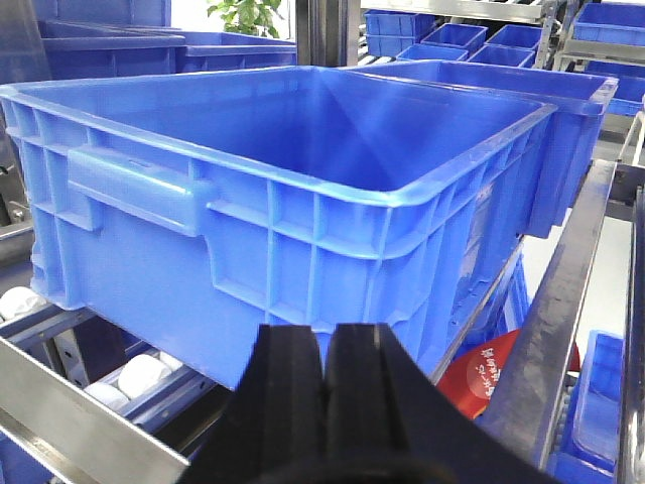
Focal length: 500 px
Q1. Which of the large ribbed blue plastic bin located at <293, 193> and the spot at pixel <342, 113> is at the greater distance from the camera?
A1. The spot at pixel <342, 113>

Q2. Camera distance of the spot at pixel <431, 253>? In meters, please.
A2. 0.279 metres

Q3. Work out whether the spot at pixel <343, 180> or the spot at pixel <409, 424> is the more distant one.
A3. The spot at pixel <343, 180>

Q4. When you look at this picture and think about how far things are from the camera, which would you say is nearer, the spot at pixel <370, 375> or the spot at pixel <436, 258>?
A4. The spot at pixel <370, 375>

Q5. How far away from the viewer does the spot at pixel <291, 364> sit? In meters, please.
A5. 0.097 metres

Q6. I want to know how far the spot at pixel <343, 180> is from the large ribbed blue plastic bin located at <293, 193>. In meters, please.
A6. 0.459 metres

